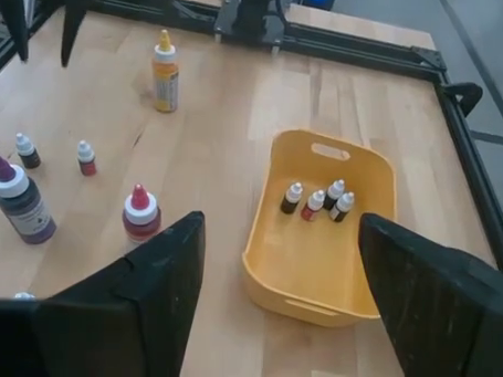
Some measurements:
**Straight-line from the fingertips, is the yellow bottle at (165,69) at most 80 centimeters away? Reply YES or NO.**
YES.

**In the photo, does the yellow tray at (305,276) lie right or left of the larger purple bottle at (16,190)?**
right

**The red bottle at (140,212) is fixed in place; which horizontal direction should the larger purple bottle at (16,190) be shifted to reach it?**
right

**Camera-relative depth: does the yellow bottle at (165,69) move closer or farther to get to the red bottle at (140,212)?**
closer

**To reach the yellow bottle at (165,69), which vertical direction in the picture must the red bottle at (140,212) travel?**
up

**Camera-relative depth: does the larger purple bottle at (16,190) move closer or farther to get to the yellow bottle at (165,69)?**
farther

**Considering only the image's vertical axis, to reach the yellow tray at (305,276), which way does the larger purple bottle at (16,190) need to move?**
down

